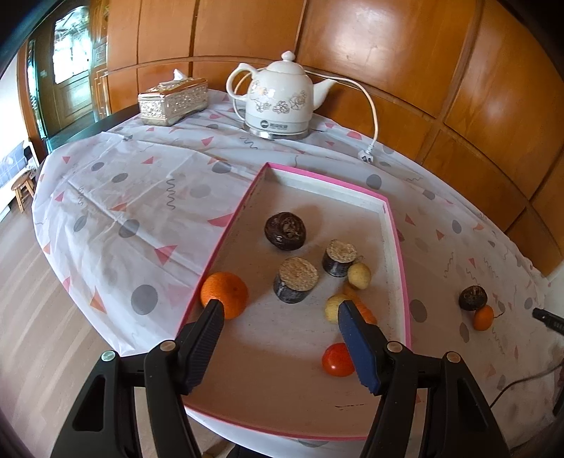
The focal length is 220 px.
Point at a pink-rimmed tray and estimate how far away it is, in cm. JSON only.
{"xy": [228, 233], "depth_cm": 20.8}
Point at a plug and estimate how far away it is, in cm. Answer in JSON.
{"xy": [367, 155], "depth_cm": 38.8}
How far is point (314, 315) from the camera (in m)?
0.188
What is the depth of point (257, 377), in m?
0.146
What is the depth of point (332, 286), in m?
0.210
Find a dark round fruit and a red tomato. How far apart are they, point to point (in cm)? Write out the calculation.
Dark round fruit: at (286, 231), depth: about 21.5 cm
Red tomato: at (337, 359), depth: about 14.4 cm
Gap in the image plane: about 10.8 cm
Depth gap = 21.5 - 14.4 = 7.1 cm
Straight-line distance = sqrt(gap in the image plane^2 + depth gap^2) = sqrt(10.8^2 + 7.1^2) = 12.9 cm
